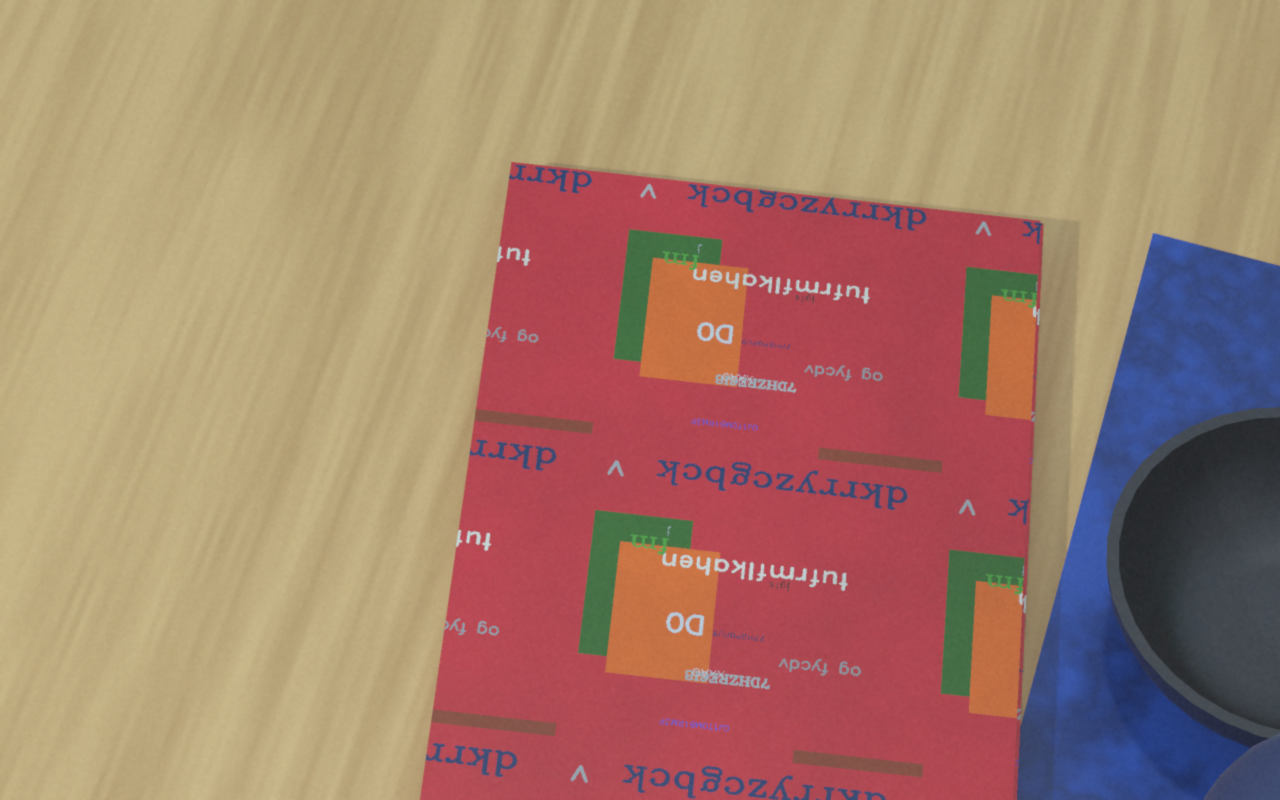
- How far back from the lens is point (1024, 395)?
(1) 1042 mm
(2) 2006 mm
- 1
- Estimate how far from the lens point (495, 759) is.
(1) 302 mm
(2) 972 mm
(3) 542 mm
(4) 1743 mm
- 2
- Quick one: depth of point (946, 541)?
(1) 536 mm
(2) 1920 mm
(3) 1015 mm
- 3
